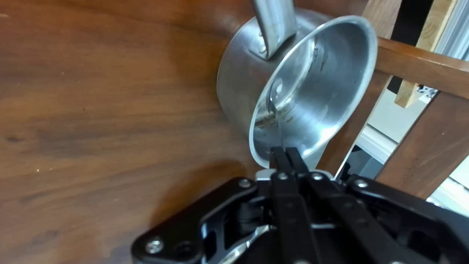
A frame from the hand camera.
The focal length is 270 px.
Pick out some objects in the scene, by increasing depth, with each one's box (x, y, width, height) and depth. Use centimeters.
1. metal saucepan: [217, 0, 160, 168]; 31.3 cm
2. wooden chair: [318, 38, 151, 161]; 37.0 cm

